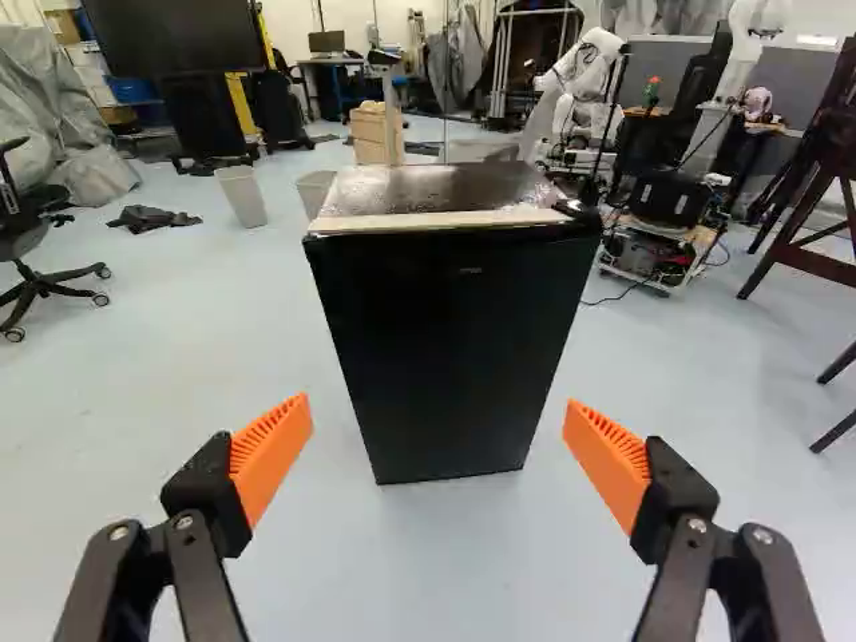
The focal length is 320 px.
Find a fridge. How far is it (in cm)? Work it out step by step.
Location: (448, 349)
Opposite edges: (329, 326), (572, 319)
Size in pixels = sqrt((572 - 329)^2 + (326 - 319)^2) = 243 px
Physical size ≈ 46.3 cm
Distance from the camera = focal length * physical size / size in pixels = 320 * 46.3 / 243 = 61.0 cm
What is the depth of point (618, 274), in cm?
184.5
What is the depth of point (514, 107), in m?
5.369
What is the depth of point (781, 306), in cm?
173.0
